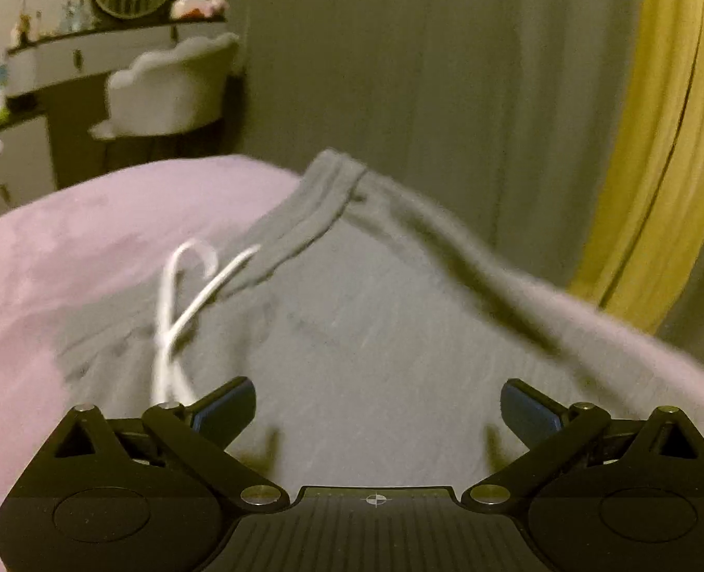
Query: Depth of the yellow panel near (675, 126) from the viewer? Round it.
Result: roughly 62 centimeters
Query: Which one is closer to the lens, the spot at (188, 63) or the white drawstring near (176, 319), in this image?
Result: the white drawstring near (176, 319)
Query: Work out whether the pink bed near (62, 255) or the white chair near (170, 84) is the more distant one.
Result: the white chair
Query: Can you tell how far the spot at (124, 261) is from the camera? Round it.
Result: roughly 31 centimeters
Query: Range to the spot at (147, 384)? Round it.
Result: roughly 18 centimeters
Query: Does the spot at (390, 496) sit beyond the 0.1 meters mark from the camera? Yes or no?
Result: no
